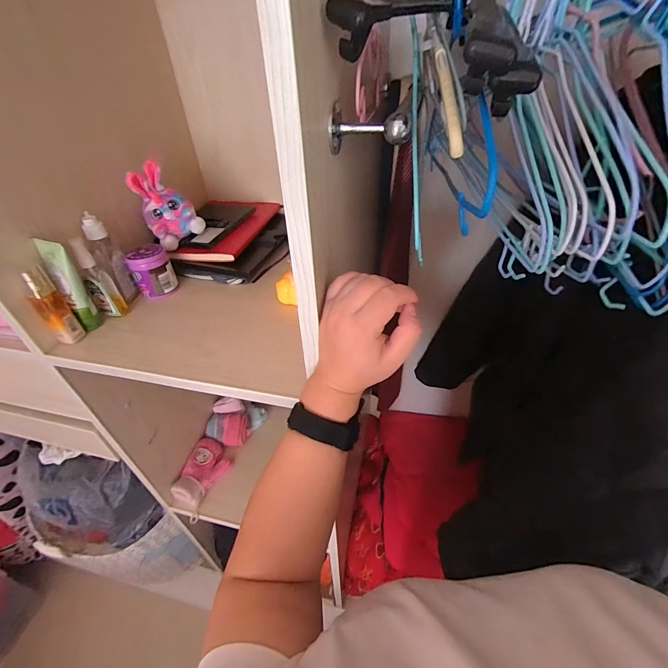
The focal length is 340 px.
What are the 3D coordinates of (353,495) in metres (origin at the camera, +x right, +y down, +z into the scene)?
(0.061, 0.511, 1.057)

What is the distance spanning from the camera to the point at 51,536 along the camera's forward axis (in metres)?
0.776

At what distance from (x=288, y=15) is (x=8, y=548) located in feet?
5.012

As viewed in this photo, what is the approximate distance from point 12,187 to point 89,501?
0.672 m

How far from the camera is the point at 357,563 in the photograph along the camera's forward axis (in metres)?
0.963

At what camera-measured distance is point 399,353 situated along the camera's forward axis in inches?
11.49

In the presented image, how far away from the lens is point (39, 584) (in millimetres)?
1150

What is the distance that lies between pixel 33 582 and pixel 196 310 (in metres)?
1.344

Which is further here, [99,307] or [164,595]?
[164,595]

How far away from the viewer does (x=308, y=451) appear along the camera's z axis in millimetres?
307

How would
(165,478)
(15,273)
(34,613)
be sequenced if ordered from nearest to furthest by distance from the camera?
1. (15,273)
2. (165,478)
3. (34,613)

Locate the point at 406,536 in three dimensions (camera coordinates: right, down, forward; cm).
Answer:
(20.3, 56.8, 94.1)

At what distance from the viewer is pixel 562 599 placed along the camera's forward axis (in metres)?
0.222

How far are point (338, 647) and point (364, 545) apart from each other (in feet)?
2.794

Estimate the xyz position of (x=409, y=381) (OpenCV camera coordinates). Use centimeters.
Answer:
(23.9, 15.1, 106.6)

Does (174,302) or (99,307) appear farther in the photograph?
(174,302)

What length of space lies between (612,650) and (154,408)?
783 mm

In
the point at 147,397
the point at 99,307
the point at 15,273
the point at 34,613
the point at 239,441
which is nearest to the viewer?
the point at 15,273

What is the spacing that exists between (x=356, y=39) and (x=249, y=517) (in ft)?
1.292

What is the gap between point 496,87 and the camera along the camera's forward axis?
8.55 inches

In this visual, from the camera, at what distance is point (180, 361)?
47.1cm

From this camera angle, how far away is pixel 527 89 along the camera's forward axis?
0.213 metres

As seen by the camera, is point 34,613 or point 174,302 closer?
point 174,302
